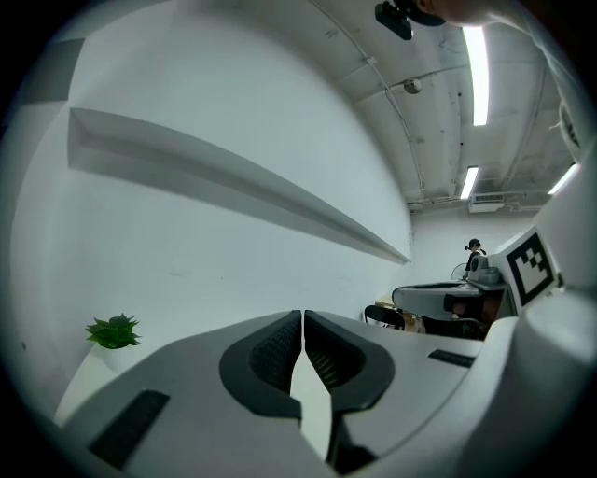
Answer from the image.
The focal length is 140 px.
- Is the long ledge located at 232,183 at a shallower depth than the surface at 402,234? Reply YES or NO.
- YES.
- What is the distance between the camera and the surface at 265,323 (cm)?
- 8cm.
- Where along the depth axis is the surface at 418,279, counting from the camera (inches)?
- 127in.
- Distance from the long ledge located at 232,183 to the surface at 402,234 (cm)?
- 293cm.
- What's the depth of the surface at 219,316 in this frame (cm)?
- 52cm.
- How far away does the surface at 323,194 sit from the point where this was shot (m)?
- 0.75m.
